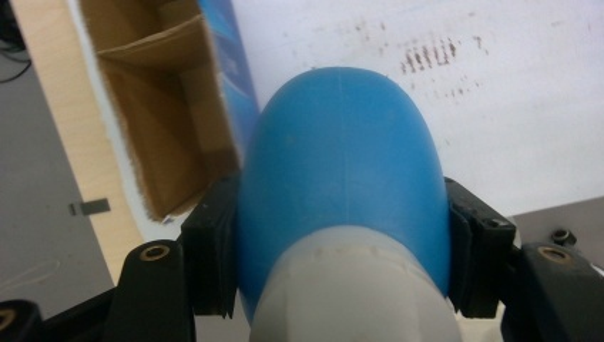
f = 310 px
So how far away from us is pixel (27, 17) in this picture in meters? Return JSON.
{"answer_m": 0.425}
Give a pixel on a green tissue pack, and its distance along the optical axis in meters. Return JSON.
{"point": null, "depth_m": null}
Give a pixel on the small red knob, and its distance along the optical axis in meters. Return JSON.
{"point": null, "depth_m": null}
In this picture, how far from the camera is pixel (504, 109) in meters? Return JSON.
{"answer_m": 0.404}
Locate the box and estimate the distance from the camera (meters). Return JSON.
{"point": [161, 107], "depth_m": 0.345}
